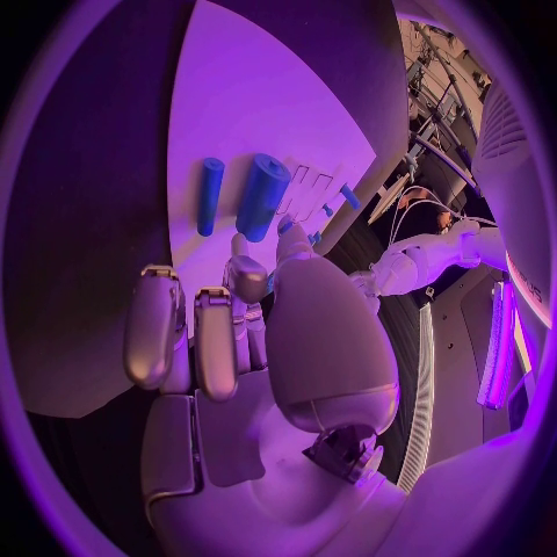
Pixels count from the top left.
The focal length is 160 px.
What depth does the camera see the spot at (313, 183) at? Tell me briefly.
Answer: From the viewpoint of this photo, the spot at (313, 183) is 0.178 m away.
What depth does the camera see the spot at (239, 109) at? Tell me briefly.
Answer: From the viewpoint of this photo, the spot at (239, 109) is 0.078 m away.
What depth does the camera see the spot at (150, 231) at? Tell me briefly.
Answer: From the viewpoint of this photo, the spot at (150, 231) is 0.097 m away.
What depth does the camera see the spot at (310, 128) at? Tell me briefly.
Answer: From the viewpoint of this photo, the spot at (310, 128) is 0.123 m away.
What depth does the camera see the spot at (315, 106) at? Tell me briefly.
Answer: From the viewpoint of this photo, the spot at (315, 106) is 0.106 m away.
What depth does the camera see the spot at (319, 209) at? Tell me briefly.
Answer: From the viewpoint of this photo, the spot at (319, 209) is 0.271 m away.
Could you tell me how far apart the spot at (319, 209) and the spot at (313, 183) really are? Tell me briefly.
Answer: distance from the spot at (319, 209) to the spot at (313, 183) is roughly 0.098 m
